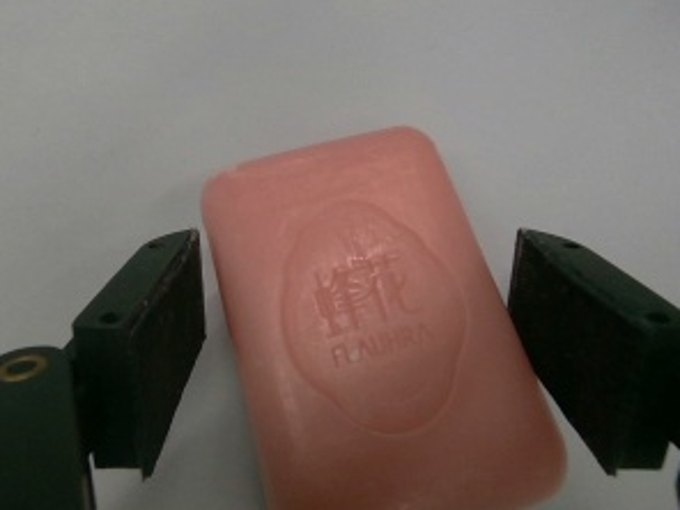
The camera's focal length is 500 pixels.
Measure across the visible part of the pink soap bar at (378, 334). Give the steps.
True span ≈ 5.0 cm
Edge pixels: (239, 365), (501, 307)
Apparent span = √((501 - 239)² + (365 - 307)²) = 268 px
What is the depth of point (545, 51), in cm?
14.8
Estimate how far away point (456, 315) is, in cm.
9.0
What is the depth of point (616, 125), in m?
0.139
